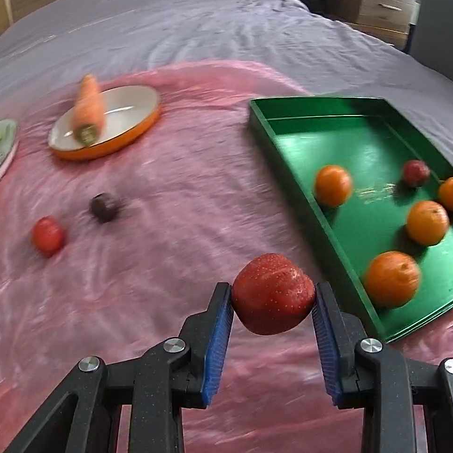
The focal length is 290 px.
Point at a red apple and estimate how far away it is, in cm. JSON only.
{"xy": [272, 293], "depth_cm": 10.2}
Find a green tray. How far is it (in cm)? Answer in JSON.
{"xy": [297, 134], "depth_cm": 34.2}
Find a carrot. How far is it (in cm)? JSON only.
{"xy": [88, 109], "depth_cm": 28.9}
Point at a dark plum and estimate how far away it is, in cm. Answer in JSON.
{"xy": [103, 207], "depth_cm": 22.8}
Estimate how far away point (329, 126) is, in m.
0.366
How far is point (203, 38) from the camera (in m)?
0.577
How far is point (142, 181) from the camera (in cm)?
26.1
